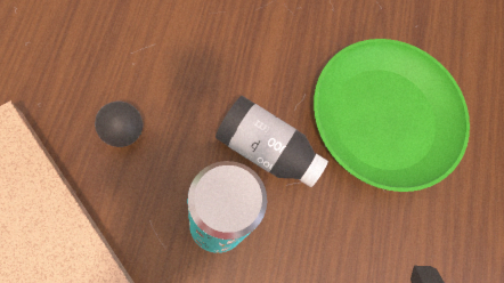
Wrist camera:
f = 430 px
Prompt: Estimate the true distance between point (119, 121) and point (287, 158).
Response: 15.4 cm

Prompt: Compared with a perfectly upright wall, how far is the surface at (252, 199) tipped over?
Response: 90 degrees

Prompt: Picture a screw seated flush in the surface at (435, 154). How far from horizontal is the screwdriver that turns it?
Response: 61 degrees

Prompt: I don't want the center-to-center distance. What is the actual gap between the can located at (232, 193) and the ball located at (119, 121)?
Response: 8.2 cm

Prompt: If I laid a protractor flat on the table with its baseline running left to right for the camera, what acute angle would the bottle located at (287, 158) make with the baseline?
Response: 32 degrees

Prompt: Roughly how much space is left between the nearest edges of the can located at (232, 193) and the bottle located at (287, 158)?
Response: 3.8 cm

